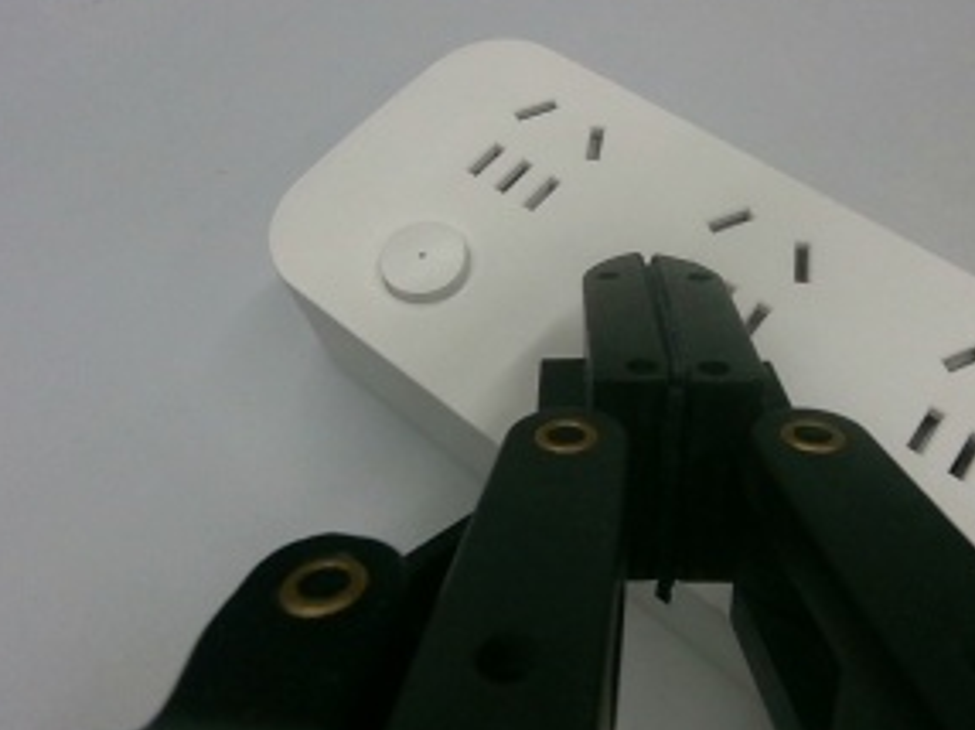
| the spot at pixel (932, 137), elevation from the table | 0.0 cm |
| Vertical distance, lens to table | 13.1 cm |
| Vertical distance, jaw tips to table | 3.7 cm |
